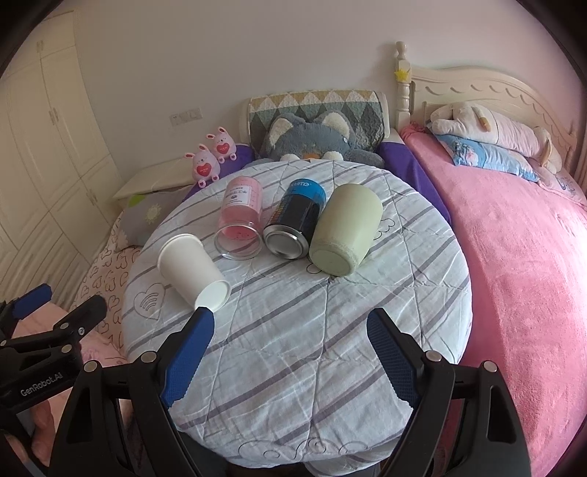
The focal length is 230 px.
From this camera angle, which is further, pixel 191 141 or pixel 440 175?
pixel 191 141

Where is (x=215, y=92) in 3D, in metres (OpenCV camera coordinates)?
(-0.436, -0.944, 1.051)

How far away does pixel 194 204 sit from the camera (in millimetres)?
444

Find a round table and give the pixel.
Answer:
[293, 385]

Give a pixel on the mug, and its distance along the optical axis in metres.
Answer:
[347, 230], 0.245 metres

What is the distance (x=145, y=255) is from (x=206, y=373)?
0.863ft

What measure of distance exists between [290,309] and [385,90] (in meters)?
1.229

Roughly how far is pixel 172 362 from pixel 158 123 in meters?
1.731

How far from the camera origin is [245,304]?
26.7 cm

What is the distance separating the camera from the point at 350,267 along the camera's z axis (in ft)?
0.816

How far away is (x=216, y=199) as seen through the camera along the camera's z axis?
1.459 ft

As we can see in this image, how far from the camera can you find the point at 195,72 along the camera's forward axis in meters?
0.949

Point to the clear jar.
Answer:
(240,219)

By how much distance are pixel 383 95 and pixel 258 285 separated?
1.146m

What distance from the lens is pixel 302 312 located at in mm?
249

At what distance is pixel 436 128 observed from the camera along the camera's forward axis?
790 millimetres

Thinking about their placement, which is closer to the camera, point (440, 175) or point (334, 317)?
point (334, 317)

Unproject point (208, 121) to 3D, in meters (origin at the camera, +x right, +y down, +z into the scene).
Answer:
(-0.509, -0.825, 1.199)

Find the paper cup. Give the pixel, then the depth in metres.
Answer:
(191, 271), 0.244 metres

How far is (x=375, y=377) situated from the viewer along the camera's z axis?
182 mm

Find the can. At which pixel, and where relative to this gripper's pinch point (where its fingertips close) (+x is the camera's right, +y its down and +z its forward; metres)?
(295,219), offset (0.006, -0.075, 0.149)

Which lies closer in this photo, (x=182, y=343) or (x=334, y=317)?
(x=182, y=343)
